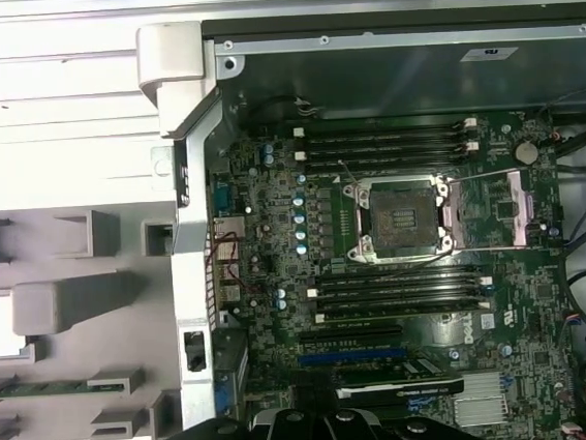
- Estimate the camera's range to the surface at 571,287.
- 37.7cm
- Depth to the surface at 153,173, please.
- 22.3cm
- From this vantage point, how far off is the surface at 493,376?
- 35.0cm
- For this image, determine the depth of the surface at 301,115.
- 35.0cm
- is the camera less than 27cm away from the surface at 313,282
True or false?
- false
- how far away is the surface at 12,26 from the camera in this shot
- 38.0cm
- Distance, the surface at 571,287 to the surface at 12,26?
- 57.4cm
